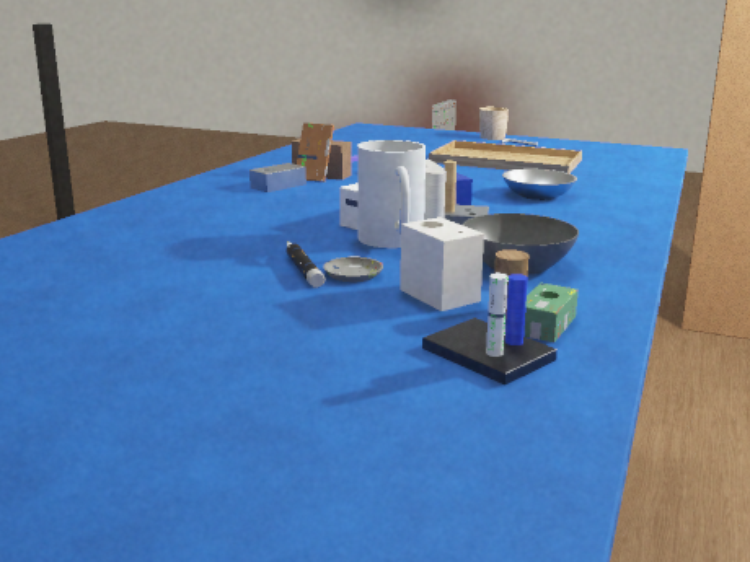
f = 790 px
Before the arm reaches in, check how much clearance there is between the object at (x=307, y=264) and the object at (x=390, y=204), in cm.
approx. 8.3cm
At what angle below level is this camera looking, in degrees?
approx. 20°
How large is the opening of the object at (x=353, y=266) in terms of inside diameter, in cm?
approx. 5.7cm
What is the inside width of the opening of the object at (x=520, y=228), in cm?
approx. 12.1cm
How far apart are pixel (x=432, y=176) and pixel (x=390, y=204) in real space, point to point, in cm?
approx. 9.2cm
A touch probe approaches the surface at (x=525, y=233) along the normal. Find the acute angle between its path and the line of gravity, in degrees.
approx. 54°
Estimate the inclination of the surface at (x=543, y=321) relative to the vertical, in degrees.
approx. 0°
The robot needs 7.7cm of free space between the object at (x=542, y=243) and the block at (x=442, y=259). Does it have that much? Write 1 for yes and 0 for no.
0
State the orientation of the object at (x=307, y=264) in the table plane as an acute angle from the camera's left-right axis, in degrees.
approx. 71°
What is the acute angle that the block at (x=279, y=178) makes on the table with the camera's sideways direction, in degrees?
approx. 46°
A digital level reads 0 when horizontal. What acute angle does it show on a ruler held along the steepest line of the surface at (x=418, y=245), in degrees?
approx. 90°
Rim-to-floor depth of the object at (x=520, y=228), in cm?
approx. 3.7cm
